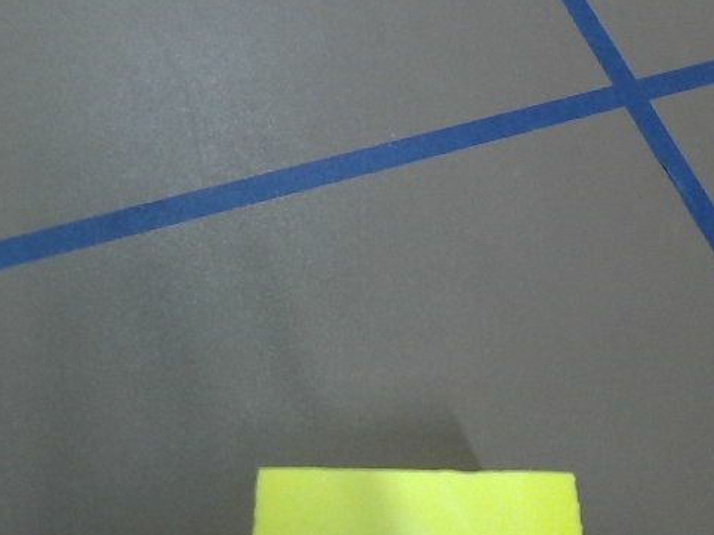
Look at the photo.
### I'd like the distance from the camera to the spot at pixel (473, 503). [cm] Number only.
13.4

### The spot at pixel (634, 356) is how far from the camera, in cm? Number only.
21.4

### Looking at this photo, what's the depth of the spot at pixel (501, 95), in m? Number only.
0.255

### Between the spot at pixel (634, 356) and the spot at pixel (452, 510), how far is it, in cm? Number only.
10.8

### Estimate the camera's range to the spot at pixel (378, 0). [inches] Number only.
10.7

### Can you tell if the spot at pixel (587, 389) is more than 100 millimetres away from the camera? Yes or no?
yes

